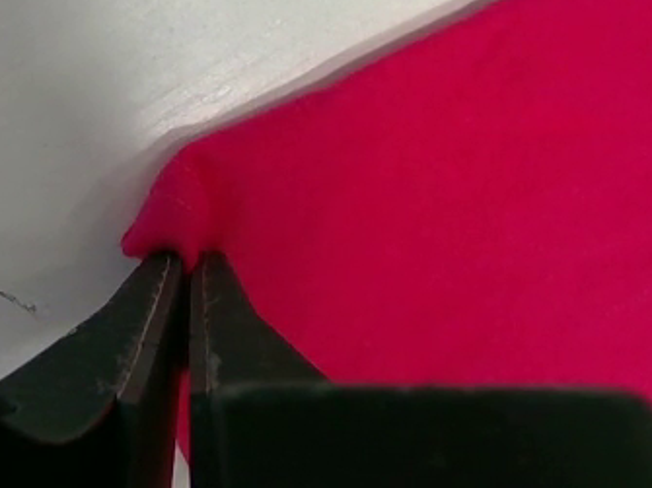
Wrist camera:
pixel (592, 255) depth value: 7 inches
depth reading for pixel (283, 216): 6 inches
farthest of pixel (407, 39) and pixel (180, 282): pixel (407, 39)
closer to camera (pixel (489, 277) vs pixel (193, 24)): pixel (193, 24)
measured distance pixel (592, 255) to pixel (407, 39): 3 inches
